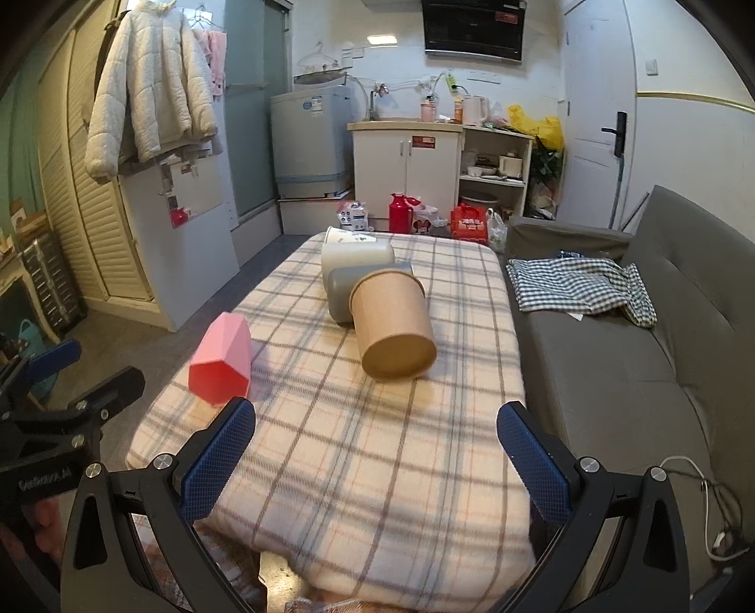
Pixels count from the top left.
Input: Tell me if the tan cup @ [386, 303] is wider than 35 mm.
Output: Yep.
Input: how long the tan cup @ [386, 303] is in mm? Tell me briefly.
Output: Taking its longest dimension, the tan cup @ [386, 303] measures about 115 mm.
